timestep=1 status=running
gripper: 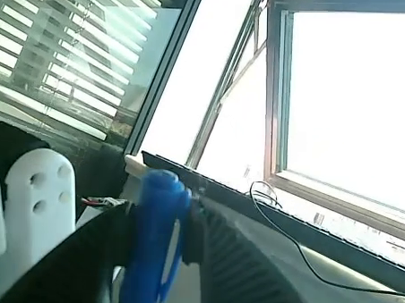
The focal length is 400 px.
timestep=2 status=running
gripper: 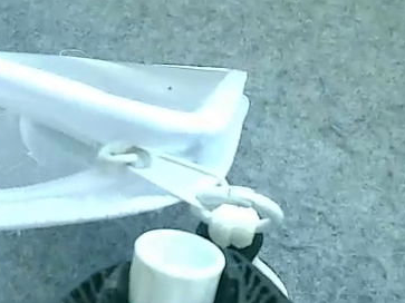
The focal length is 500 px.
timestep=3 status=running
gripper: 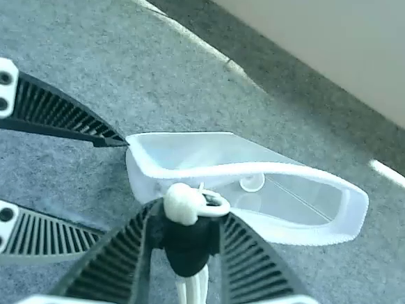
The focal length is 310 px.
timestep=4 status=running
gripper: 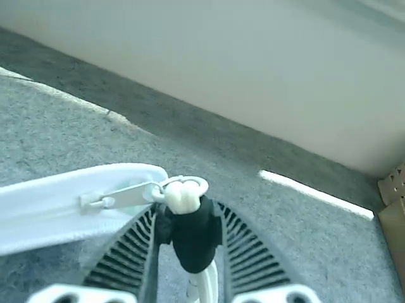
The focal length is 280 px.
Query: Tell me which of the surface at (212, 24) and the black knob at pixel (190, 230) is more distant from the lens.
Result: surface at (212, 24)
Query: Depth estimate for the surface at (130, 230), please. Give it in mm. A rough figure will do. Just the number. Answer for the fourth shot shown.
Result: 100
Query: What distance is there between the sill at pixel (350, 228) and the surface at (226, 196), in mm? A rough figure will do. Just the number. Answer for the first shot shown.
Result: 465
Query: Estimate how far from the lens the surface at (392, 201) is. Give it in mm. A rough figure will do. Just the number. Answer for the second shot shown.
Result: 270
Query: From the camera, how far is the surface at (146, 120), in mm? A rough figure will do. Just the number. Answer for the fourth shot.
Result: 427
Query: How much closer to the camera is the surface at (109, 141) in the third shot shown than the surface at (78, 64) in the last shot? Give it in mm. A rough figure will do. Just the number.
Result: 302
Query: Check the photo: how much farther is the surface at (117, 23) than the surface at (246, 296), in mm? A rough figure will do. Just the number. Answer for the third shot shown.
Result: 349
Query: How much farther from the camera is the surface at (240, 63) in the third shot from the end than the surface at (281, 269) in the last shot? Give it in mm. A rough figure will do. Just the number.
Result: 235
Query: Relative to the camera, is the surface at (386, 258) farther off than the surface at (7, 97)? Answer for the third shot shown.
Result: yes
